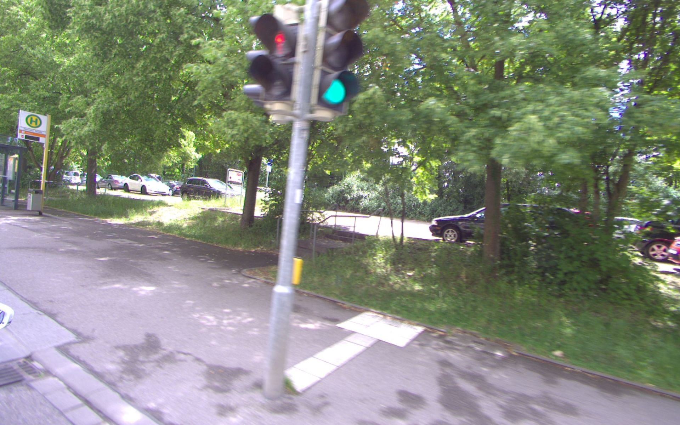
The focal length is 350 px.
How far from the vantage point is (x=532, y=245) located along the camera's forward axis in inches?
308

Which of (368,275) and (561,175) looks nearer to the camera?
(561,175)

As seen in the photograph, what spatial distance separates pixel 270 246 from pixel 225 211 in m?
5.79

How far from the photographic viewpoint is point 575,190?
29.7 ft

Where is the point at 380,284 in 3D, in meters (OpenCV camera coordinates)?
(0.77, 1.19, 6.96)

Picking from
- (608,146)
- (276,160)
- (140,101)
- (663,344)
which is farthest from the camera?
(276,160)

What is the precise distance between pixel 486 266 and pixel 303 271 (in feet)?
13.4

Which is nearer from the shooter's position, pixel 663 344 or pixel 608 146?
pixel 608 146

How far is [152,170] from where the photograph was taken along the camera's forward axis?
15.6m

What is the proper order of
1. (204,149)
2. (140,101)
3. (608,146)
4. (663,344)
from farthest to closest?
(204,149) > (140,101) > (663,344) > (608,146)

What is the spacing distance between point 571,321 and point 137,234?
35.7 ft

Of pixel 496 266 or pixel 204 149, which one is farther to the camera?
pixel 204 149

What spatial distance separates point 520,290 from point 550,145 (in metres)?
4.43

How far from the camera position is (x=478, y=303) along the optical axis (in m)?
6.08

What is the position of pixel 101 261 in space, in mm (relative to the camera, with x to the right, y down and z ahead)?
(-4363, 695, 6346)

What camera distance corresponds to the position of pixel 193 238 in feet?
35.6

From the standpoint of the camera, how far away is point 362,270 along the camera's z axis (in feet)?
26.7

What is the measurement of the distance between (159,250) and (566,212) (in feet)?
31.0

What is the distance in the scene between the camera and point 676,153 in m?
5.74

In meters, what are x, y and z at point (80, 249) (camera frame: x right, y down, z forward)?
(-5.44, 0.55, 7.29)

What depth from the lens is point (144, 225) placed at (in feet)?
41.8

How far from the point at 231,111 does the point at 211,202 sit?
15245 millimetres

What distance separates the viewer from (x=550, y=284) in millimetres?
6957
